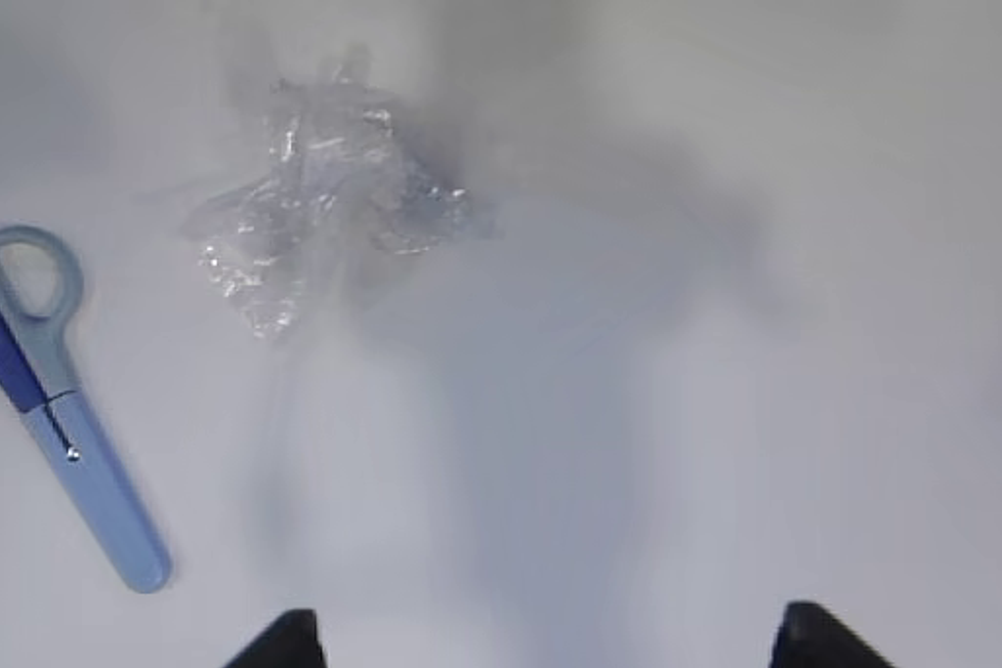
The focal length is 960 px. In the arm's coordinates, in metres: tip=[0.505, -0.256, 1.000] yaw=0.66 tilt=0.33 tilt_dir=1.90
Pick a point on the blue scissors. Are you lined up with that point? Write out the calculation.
Blue scissors: pixel (24, 352)
Where the gripper would land: (465, 438)
Error right in the picture: about -0.139 m
Error up in the picture: about 0.030 m
Picture right, in the arm's axes = (cos(yaw), sin(yaw)) = (cos(0.66), sin(0.66)) = (0.790, 0.613)
Picture up, in the arm's axes = (-sin(yaw), cos(yaw)) = (-0.613, 0.790)
Move = error right * picture right + error up * picture up = -0.139 * (0.790, 0.613) + 0.030 * (-0.613, 0.790) = (-0.128, -0.062) m
Target = tip + move = (0.505, -0.256) + (-0.128, -0.062) = (0.377, -0.318) m
Length of the move = sqrt((-0.128)^2 + (-0.062)^2) = 0.142 m
Lined up (within 0.02 m)? 0.142 >= 0.02, so no
